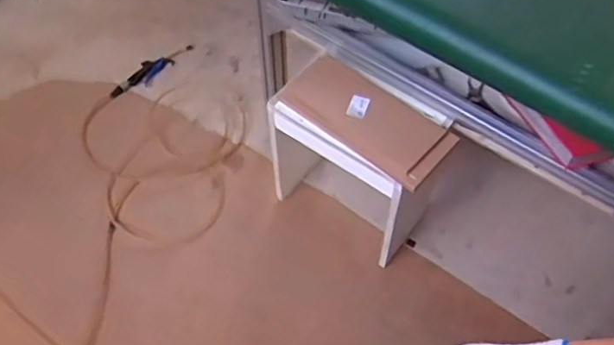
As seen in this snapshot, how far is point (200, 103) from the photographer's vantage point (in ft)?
6.786

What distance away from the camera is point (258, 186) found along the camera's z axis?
1816mm

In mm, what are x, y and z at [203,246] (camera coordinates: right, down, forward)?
(-302, 217, 1729)

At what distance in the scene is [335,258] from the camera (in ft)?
5.530

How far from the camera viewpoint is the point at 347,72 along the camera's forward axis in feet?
4.703

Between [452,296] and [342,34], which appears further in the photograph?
[452,296]

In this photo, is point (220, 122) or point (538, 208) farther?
point (220, 122)

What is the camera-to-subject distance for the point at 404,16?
93.7cm

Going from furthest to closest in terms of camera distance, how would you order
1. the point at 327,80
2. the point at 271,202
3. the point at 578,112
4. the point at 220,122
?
the point at 220,122
the point at 271,202
the point at 327,80
the point at 578,112

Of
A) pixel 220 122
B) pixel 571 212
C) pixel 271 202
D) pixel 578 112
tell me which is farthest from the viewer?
pixel 220 122

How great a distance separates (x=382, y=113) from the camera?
4.520 ft

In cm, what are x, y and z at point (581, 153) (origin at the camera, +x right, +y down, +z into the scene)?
(58.5, -4.1, 120.2)

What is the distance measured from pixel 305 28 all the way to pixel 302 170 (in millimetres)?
401

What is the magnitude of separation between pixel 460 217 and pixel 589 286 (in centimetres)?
39.4

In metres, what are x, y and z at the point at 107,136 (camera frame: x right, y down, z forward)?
(-0.640, -0.116, 1.919)

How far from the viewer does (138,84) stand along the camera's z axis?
82.15 inches

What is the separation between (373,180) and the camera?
1.342 meters

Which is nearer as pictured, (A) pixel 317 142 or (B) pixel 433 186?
(A) pixel 317 142

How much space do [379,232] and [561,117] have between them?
896 millimetres

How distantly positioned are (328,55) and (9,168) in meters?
1.130

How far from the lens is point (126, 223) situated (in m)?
1.720

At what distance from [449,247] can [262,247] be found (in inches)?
21.36

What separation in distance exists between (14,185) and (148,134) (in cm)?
43.9
